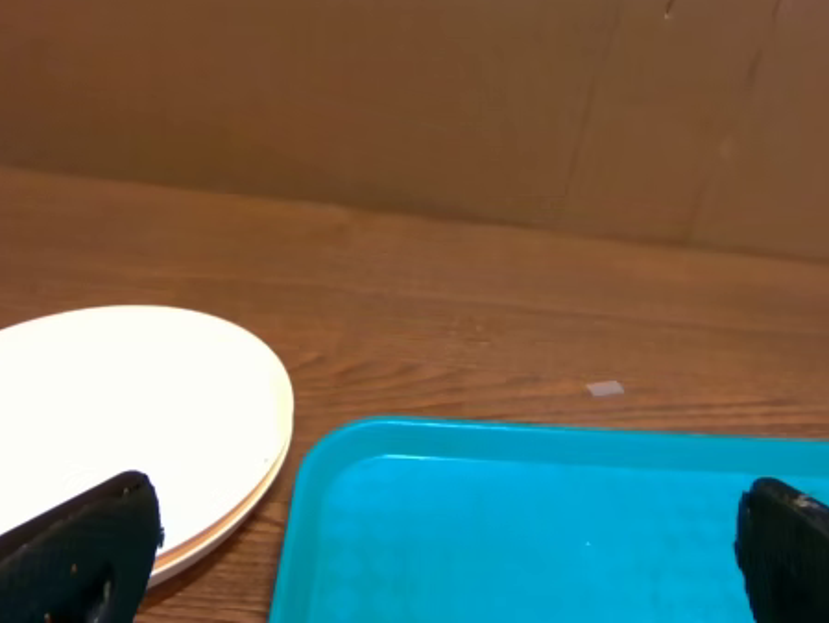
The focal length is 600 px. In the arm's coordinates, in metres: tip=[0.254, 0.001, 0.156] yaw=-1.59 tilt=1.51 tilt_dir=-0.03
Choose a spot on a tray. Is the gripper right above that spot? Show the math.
Tray: at (473, 522)
Going straight down, the gripper lands: below the picture
Offset right in the picture ≈ 0.038 m
Offset up in the picture ≈ 0.135 m
Picture right, in the arm's axes = (cos(yaw), sin(yaw)) = (cos(-1.59), sin(-1.59)) = (-0.019, -1.000)
Picture up, in the arm's axes = (-sin(yaw), cos(yaw)) = (1.000, -0.019)
Move = offset right · picture right + offset up · picture up = 0.038 · (-0.019, -1.000) + 0.135 · (1.000, -0.019) = (0.134, -0.041) m
Goal = tip + move = (0.254, 0.001) + (0.134, -0.041) = (0.388, -0.040) m
Length of the move = √(0.134² + (-0.041)²) = 0.140 m
Lined up (within 0.02 m)? 0.140 ≥ 0.02, so no
